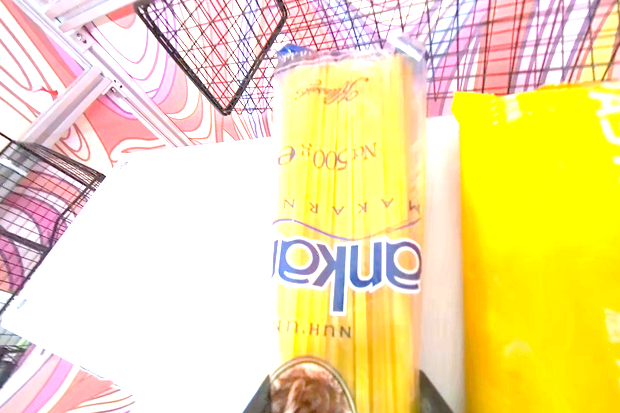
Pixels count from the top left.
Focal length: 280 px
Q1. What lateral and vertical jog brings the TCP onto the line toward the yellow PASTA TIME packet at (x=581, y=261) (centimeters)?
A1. right: 8.1 cm / up: 3.8 cm

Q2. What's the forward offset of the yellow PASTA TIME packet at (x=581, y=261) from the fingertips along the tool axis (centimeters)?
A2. 1.4 cm

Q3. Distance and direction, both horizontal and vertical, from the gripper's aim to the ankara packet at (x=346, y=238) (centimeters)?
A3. right: 0.3 cm / up: 4.6 cm

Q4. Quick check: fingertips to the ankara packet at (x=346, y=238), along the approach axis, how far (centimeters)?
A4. 1.3 cm

